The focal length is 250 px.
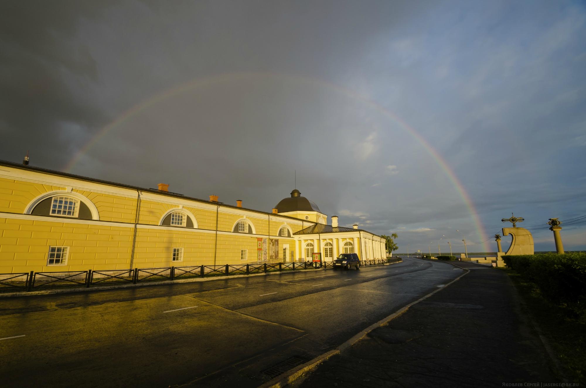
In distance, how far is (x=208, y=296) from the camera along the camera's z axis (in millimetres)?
13031

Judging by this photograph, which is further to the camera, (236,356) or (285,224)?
(285,224)

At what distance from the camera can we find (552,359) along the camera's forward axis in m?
4.91

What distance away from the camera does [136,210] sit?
79.2ft

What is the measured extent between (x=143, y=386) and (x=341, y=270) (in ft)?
101

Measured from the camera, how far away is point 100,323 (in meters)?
7.99

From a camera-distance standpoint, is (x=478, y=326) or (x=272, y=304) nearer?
(x=478, y=326)

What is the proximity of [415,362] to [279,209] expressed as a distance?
54697 mm

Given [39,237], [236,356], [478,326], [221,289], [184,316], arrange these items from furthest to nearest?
[39,237]
[221,289]
[184,316]
[478,326]
[236,356]

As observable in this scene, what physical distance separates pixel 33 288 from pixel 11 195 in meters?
7.91

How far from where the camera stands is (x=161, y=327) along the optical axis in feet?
24.8

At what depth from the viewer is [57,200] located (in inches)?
780

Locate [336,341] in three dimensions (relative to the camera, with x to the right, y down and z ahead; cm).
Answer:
(108, 362, 627)

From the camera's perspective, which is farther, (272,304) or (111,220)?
(111,220)

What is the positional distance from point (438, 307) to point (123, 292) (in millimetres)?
16233

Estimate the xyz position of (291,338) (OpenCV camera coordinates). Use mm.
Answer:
(-41, 3665, 6449)

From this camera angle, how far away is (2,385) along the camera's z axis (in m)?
4.15

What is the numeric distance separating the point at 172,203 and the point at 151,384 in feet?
83.1

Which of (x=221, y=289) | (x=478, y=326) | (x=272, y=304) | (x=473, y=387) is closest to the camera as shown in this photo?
(x=473, y=387)

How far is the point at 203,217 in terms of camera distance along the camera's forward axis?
30016 millimetres

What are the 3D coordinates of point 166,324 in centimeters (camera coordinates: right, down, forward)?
(-391, 403, 789)

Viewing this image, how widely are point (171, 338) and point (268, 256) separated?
33239 mm

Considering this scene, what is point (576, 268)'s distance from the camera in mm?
7621
